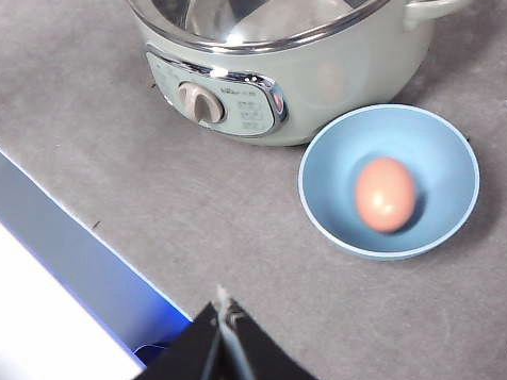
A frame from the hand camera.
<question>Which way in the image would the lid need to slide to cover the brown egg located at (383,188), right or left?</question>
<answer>right</answer>
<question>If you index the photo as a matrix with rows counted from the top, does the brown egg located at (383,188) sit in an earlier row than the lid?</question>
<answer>no</answer>
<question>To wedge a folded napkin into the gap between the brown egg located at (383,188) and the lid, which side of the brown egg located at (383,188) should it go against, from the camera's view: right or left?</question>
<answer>left</answer>
